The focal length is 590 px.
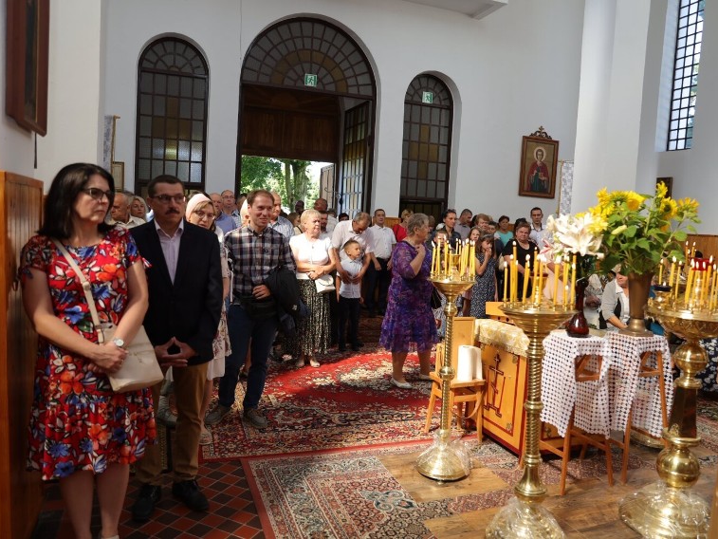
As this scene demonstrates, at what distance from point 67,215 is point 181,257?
698mm

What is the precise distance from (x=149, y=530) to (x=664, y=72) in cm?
1498

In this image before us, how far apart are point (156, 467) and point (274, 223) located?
332cm

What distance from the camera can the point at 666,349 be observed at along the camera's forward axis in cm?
362

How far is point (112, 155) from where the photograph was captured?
8.90 meters

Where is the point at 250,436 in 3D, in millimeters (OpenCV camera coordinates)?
(-746, 1149, 4076)

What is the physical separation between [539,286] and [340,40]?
1003 centimetres

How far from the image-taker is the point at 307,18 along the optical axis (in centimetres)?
1104

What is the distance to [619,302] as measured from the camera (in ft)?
16.7

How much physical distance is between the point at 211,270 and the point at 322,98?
39.4ft

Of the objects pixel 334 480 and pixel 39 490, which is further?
pixel 334 480

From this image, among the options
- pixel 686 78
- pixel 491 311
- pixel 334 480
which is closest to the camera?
pixel 334 480

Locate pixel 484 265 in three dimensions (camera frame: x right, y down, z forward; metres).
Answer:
(1.49, -0.05, 6.97)

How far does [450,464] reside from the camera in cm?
353

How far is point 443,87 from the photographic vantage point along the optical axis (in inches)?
480

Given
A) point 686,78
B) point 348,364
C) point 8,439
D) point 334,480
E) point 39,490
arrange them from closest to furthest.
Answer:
point 8,439
point 39,490
point 334,480
point 348,364
point 686,78

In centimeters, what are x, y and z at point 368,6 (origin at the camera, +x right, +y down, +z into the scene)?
(18, -501, 1122)

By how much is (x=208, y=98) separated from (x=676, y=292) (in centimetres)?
913

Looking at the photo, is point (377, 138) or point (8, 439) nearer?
point (8, 439)

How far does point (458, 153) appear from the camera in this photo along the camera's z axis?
12070 mm

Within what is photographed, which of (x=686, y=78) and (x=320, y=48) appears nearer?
(x=320, y=48)

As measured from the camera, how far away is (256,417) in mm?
4267

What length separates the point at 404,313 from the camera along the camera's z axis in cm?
502
